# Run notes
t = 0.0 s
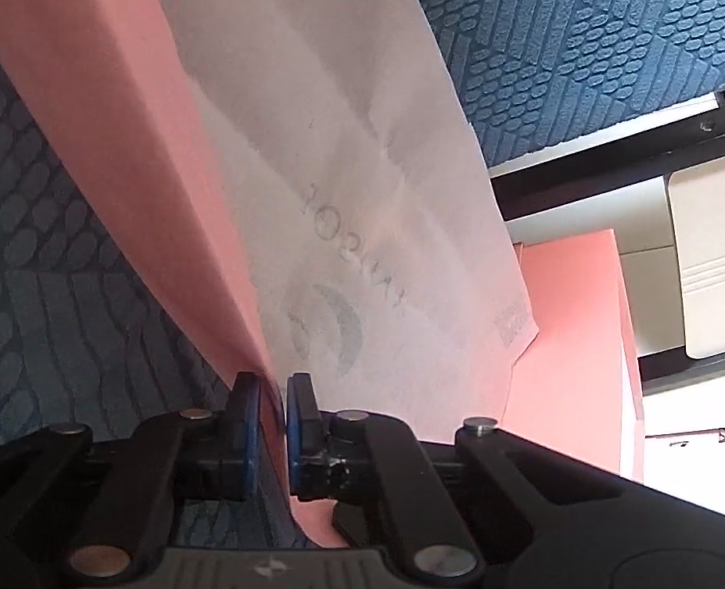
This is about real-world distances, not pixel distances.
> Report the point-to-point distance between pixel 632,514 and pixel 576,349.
About 14.6 inches.
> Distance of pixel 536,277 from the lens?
About 19.3 inches.
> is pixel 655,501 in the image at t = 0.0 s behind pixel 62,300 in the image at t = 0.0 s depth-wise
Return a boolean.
False
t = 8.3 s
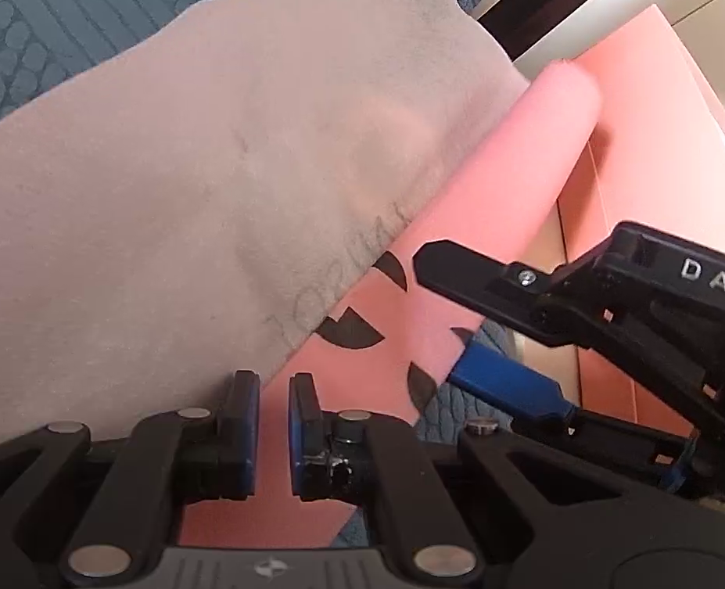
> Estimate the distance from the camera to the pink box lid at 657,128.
About 12.9 inches.
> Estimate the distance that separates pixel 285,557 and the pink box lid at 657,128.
About 13.8 inches.
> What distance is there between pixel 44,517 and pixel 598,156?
About 14.5 inches.
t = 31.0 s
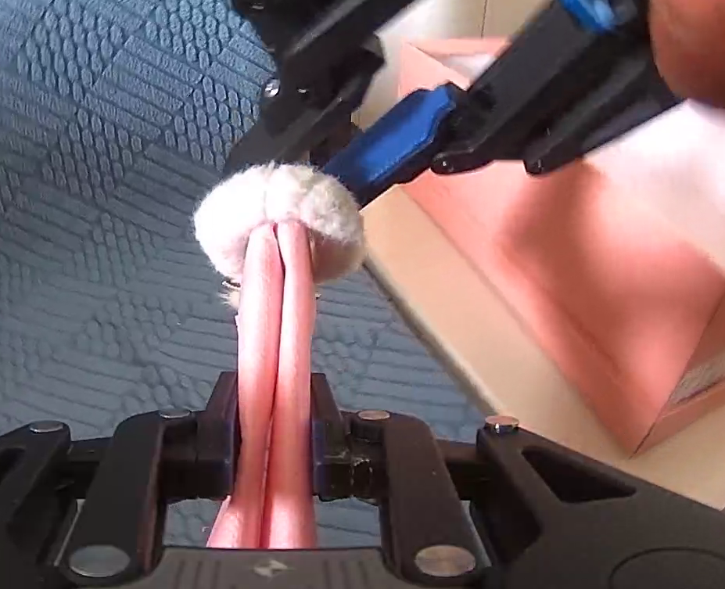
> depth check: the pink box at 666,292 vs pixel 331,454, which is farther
The pink box at 666,292.
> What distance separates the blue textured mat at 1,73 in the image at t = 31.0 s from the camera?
About 12.6 inches.
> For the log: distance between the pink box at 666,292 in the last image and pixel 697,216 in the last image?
About 12.5 inches.
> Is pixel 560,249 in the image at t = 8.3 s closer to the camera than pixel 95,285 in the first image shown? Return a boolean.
False
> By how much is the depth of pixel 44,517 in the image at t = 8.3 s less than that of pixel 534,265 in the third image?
11.6 inches.
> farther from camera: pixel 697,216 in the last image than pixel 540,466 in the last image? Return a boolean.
True
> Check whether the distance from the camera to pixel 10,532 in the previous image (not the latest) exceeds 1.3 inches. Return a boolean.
True
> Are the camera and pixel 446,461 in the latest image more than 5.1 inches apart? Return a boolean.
False
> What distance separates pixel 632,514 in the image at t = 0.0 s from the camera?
About 2.8 inches.
